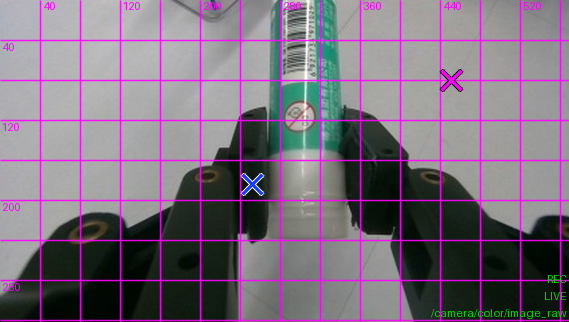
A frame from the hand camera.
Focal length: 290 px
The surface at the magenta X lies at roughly 21.2 centimetres from the camera.
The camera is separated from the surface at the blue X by 7.3 centimetres.
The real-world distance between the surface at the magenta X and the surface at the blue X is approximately 20.0 centimetres.
